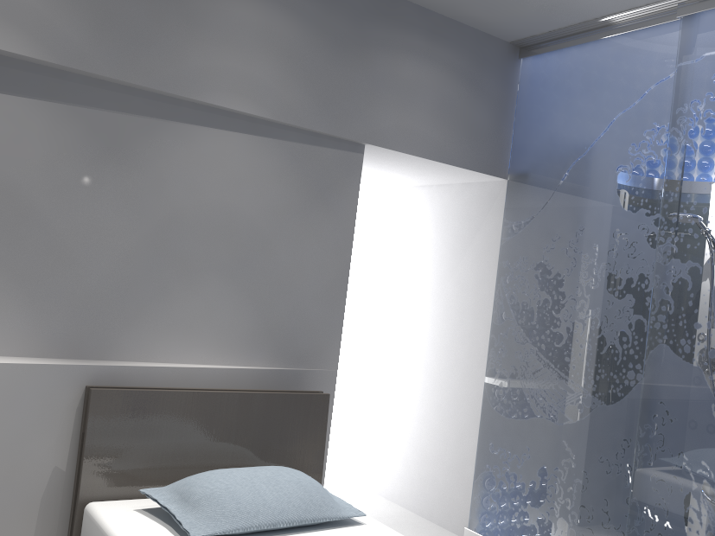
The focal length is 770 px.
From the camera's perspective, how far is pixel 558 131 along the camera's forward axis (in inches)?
155

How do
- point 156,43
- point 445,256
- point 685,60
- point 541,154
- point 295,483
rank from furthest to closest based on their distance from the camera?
point 445,256, point 541,154, point 685,60, point 156,43, point 295,483

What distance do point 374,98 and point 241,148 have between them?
74 centimetres

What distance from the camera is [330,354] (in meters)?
3.67

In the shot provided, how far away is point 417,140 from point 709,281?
1546 millimetres

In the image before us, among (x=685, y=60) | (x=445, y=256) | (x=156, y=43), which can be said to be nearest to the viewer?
(x=156, y=43)

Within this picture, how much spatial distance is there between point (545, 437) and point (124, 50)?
8.56 ft

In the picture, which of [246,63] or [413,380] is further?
[413,380]

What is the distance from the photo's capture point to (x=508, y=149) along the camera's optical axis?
167 inches

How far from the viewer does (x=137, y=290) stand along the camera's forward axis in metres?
3.16

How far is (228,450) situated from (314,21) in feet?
6.32

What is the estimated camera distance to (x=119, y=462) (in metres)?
2.92

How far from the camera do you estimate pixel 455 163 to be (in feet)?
13.2

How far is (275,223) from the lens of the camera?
3.48 meters

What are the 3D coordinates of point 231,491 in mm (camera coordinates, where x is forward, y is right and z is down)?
(2687, -437, 775)

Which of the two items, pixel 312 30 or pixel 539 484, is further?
pixel 539 484

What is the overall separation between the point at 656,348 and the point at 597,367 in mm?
348

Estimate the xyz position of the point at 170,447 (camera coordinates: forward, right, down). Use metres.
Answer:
(3.03, -0.73, 0.70)

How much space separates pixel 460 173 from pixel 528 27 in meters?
0.84

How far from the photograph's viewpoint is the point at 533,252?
13.1 feet

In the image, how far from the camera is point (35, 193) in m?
2.94

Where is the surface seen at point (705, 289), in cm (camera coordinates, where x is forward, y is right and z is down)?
(311, 144, 9)

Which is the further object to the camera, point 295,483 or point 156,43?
point 156,43
